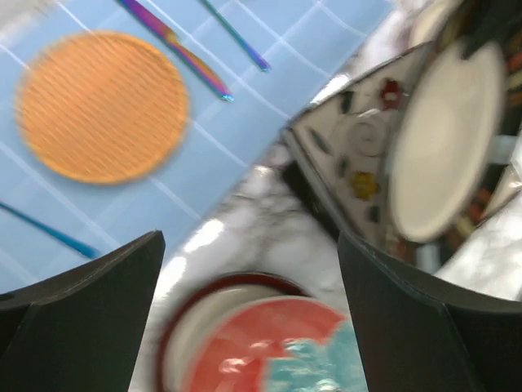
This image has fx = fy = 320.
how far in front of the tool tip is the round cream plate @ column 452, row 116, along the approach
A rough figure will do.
13 cm along the approach axis.
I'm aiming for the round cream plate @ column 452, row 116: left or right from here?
Right, judging by the image.
